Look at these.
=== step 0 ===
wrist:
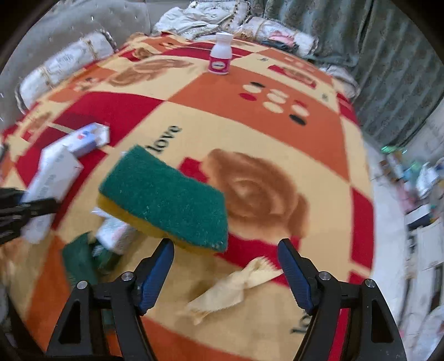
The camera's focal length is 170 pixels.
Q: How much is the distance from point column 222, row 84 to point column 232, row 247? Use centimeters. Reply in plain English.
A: Roughly 31.0 centimeters.
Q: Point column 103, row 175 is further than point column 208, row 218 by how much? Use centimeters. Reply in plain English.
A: About 3.9 centimeters.
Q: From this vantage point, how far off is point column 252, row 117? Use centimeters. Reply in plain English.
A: Looks like 24.9 centimeters.
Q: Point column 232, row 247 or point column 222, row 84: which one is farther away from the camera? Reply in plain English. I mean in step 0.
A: Point column 222, row 84, it's more distant.
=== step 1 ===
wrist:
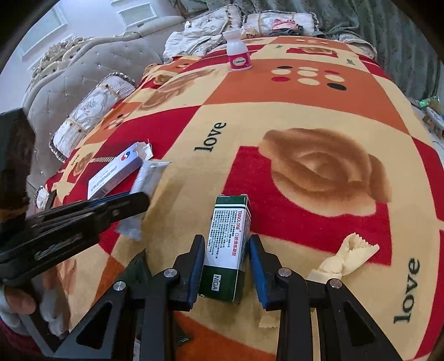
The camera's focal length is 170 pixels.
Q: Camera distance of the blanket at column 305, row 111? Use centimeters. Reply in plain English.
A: Somewhere near 18.0 centimeters.
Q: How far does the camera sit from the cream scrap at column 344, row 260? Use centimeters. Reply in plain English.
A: 8.3 centimeters or so.
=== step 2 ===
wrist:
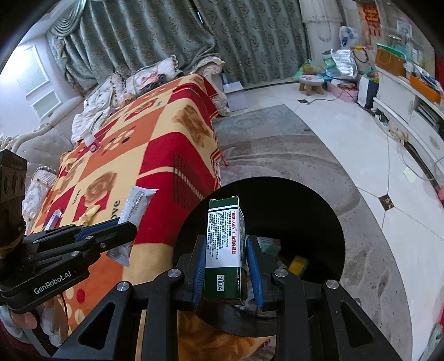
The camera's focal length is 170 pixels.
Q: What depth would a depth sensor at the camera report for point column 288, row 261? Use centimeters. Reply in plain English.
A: It's roughly 30.1 centimeters from the lens.
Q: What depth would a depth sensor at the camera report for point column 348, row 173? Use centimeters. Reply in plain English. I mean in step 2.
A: Looks like 71.0 centimeters.
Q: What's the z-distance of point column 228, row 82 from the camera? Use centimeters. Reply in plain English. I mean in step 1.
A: Looks like 28.1 centimeters.
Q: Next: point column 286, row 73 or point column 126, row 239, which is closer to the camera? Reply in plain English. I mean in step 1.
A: The closer one is point column 126, row 239.
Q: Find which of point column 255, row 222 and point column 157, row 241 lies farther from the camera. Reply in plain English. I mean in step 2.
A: My answer is point column 255, row 222.
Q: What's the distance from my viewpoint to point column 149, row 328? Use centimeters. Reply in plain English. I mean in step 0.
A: Point column 149, row 328 sits about 10.9 centimeters away.
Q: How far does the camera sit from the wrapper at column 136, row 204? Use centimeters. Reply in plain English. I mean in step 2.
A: Maybe 14.9 centimeters.
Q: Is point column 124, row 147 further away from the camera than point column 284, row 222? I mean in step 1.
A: Yes
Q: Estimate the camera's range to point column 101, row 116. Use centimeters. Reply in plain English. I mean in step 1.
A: It's about 67.5 centimeters away.
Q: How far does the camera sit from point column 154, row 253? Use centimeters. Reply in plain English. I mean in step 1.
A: Looks like 14.3 centimeters.
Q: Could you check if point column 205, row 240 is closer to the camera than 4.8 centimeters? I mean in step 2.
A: No
